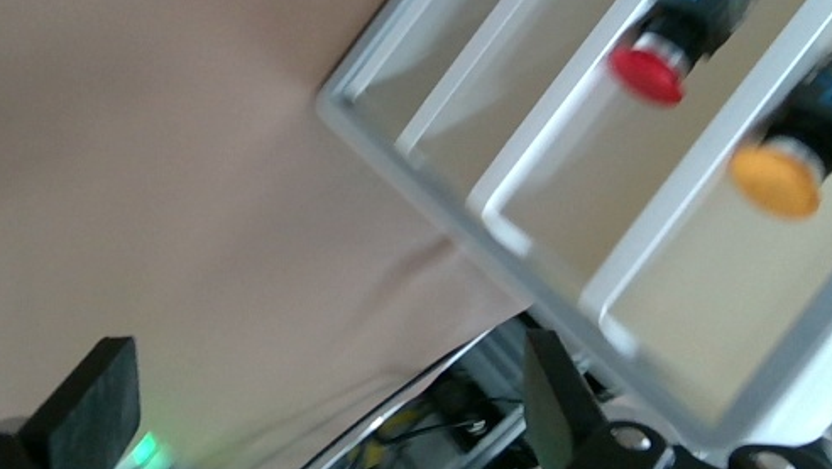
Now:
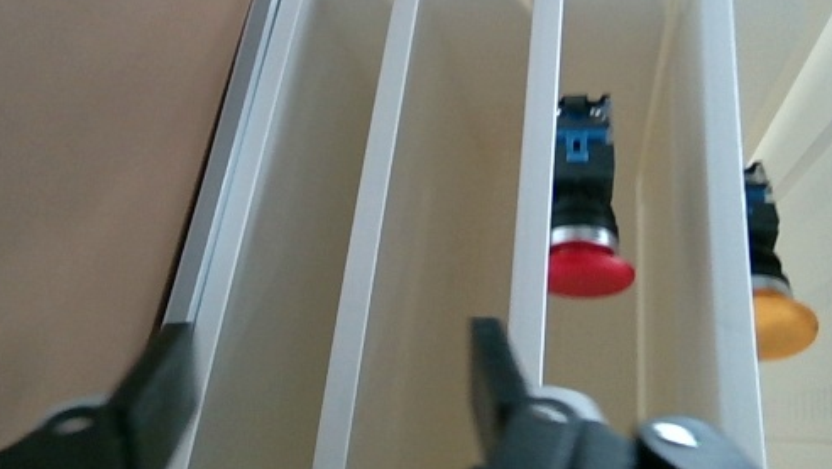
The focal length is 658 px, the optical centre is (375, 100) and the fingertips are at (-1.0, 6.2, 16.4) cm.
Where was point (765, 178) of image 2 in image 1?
out of view
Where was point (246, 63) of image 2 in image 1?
out of view
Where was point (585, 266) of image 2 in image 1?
[644, 73]
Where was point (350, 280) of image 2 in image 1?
[488, 21]
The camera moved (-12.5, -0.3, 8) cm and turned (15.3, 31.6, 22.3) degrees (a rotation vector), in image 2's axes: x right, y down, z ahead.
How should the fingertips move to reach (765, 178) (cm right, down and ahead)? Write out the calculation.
In image 1: out of view, so can't triangulate
Depth: about 27.3 cm
Right of the camera: about 16.4 cm
Down from the camera: about 3.3 cm
Offset = (right, down, depth) - fingertips = (16.4, 3.3, 27.3) - (-1.0, 6.2, 16.4) = (17.4, -2.9, 10.9) cm
Is that point where the fingertips would close? no
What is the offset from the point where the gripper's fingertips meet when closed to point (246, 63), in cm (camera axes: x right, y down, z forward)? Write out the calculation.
In image 1: out of view, so can't triangulate
Depth: about 33.1 cm
Right of the camera = (x - centre x) * depth / focal length = (246 - 375) * 33.1 / 658 = -6.5 cm
Down from the camera = (y - centre y) * depth / focal length = (63 - 100) * 33.1 / 658 = -1.9 cm
Offset = (right, down, depth) - fingertips = (-6.5, -1.9, 33.1) - (-1.0, 6.2, 16.4) = (-5.5, -8.1, 16.7) cm
Is that point where the fingertips would close? no
